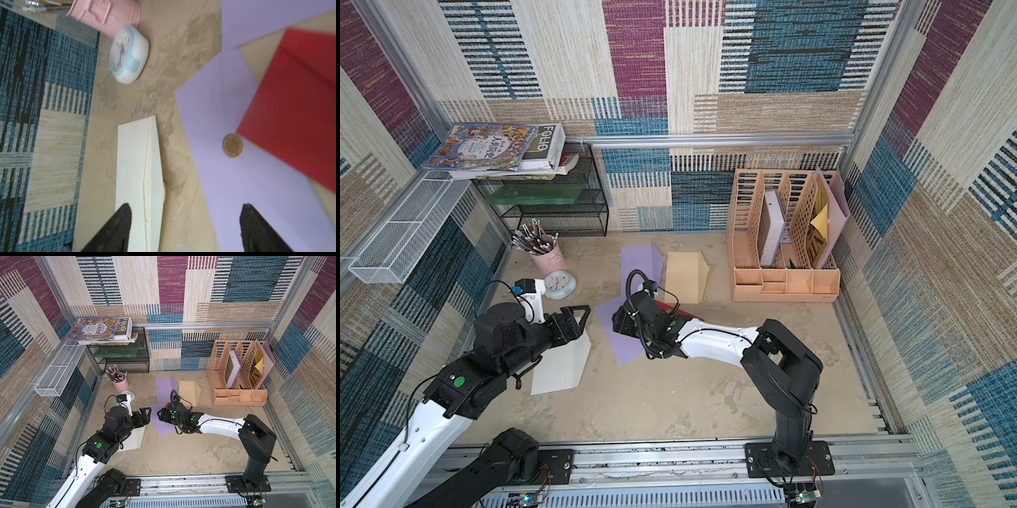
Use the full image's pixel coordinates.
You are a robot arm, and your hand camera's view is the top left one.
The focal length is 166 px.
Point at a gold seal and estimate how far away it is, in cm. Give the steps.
Location: (232, 145)
Edges: (222, 145), (242, 145)
Apparent size = 242 - 222 = 20 px
Real size ≈ 2.3 cm
Distance = focal length · real size / apparent size = 166 · 2.3 / 20 = 19.1 cm
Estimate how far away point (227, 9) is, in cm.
21.6
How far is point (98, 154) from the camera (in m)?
0.41
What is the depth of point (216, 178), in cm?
19.7
